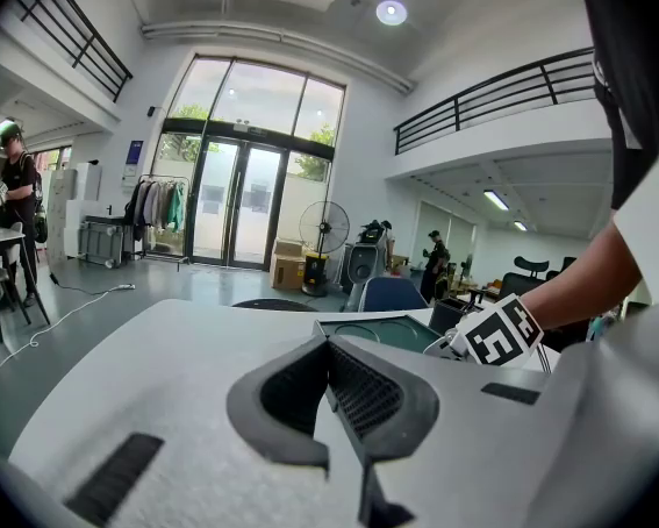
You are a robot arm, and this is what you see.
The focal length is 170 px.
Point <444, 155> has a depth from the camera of 225.6 centimetres.
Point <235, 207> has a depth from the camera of 304.5 centimetres.
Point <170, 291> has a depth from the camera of 183.2 centimetres.
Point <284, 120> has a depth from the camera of 290.8 centimetres.
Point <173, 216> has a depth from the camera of 223.8 centimetres.
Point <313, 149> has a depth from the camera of 323.6 centimetres.
